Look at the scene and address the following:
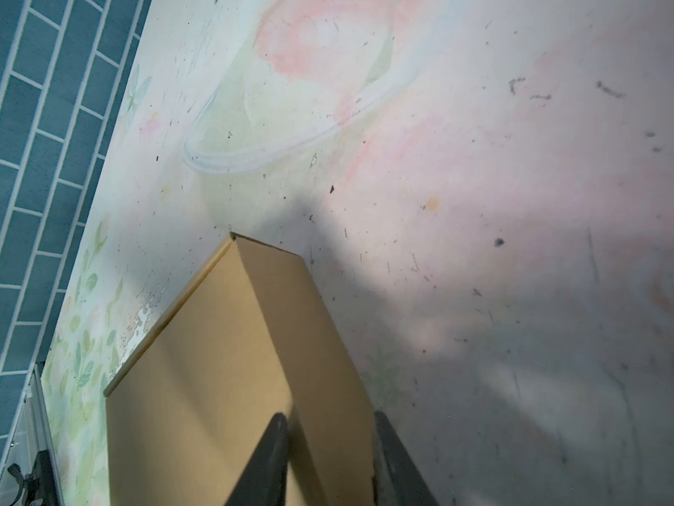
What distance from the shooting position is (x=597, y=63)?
0.111 meters

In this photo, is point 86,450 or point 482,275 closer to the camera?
point 482,275

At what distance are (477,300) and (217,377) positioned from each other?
111 mm

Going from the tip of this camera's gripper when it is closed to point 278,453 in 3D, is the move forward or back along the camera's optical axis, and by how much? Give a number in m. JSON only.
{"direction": "back", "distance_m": 0.017}

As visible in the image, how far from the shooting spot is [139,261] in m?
0.320

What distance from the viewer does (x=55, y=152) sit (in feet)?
1.575

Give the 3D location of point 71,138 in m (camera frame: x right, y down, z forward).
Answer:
(-0.471, -0.189, 0.493)

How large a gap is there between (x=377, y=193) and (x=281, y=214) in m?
0.073

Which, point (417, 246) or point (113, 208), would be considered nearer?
point (417, 246)

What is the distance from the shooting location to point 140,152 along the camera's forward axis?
0.389m

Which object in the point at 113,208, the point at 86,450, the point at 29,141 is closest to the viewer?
the point at 86,450

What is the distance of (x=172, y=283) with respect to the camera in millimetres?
264

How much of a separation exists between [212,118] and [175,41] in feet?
0.657

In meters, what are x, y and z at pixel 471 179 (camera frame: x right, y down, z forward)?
(0.058, -0.030, 0.128)

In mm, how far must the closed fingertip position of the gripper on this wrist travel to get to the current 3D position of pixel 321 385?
18

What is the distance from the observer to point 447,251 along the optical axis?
0.127 m

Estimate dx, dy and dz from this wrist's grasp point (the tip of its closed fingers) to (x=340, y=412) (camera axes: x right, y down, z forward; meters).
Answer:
(0.006, 0.003, 0.015)

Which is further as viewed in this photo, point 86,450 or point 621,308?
point 86,450

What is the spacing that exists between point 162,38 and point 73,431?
52.1cm

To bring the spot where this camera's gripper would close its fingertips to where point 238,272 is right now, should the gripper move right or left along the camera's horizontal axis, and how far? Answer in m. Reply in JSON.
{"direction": "left", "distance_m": 0.038}

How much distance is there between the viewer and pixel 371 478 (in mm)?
97

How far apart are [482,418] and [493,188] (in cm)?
8.5

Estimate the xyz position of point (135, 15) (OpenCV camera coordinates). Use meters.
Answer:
(-0.371, -0.407, 0.525)

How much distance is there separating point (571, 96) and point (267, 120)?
0.609 ft

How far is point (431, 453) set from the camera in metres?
0.114

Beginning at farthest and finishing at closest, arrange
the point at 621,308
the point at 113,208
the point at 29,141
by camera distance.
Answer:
the point at 29,141 → the point at 113,208 → the point at 621,308

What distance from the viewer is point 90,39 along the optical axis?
1.595 ft
